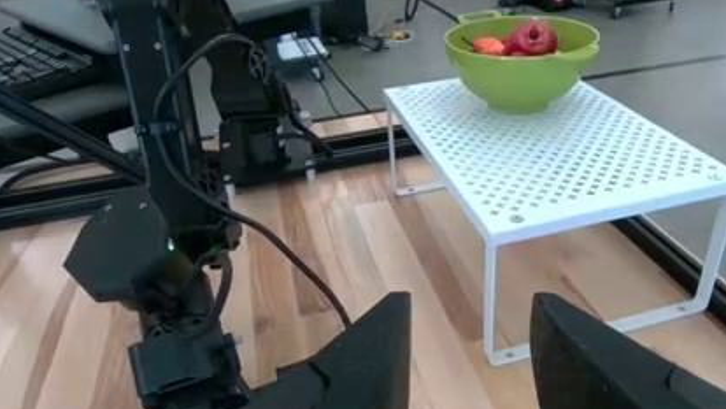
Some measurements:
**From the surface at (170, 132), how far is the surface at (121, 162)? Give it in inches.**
approx 13.6 in

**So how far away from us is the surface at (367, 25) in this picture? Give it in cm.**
The camera is 417.6 cm from the surface at (367, 25).

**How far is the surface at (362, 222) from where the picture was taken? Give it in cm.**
67.8 cm, roughly.

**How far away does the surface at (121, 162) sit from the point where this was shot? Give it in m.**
I'd estimate 0.738 m.

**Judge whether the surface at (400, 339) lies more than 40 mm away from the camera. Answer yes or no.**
Yes.

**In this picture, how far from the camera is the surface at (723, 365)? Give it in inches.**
Depth: 17.0 in.

